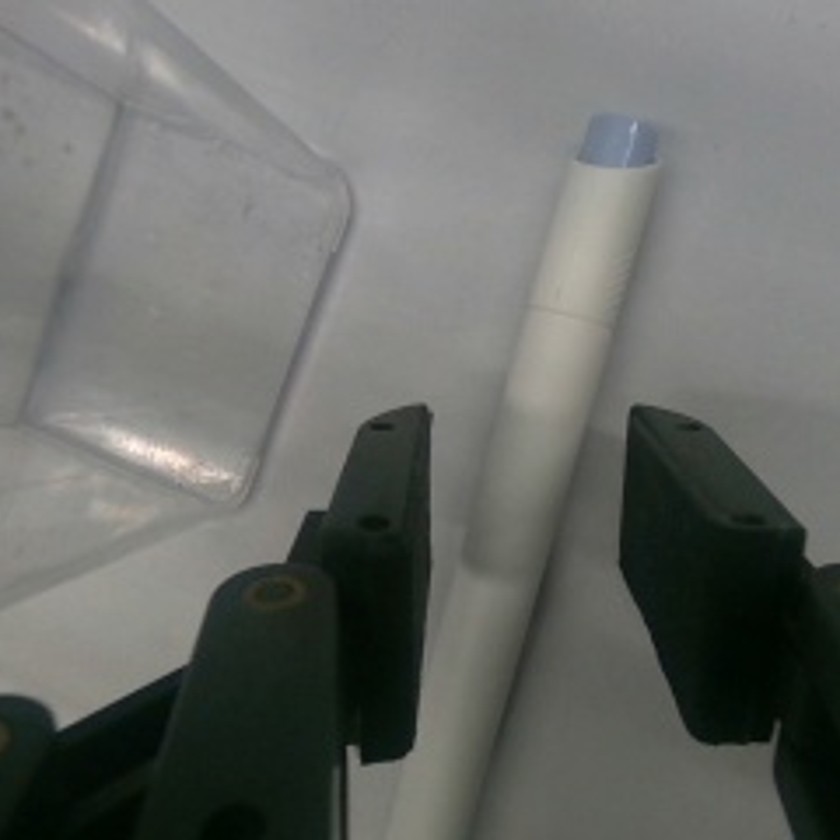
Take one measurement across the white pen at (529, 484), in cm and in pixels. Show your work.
True size: about 1.3 cm
Opposite edges: (482, 471), (566, 495)
Apparent size = sqrt((566 - 482)^2 + (495 - 471)^2) = 87 px
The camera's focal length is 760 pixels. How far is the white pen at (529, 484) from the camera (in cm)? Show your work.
Distance = focal length * true size / apparent size = 760 * 1.3 / 87 = 11.4 cm
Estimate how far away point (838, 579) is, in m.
0.068
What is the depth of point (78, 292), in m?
0.127
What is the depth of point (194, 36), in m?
0.122
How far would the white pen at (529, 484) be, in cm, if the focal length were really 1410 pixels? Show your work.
Distance = focal length * true size / apparent size = 1410 * 1.3 / 87 = 21.1 cm
